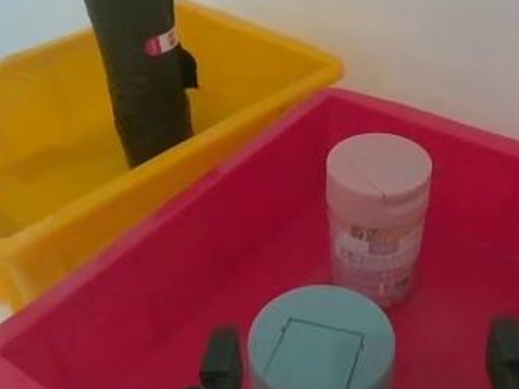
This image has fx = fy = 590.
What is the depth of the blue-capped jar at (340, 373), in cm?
18.7
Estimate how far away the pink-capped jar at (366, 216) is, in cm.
27.1
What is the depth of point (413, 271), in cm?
30.3
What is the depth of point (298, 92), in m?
0.346
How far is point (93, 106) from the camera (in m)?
0.420
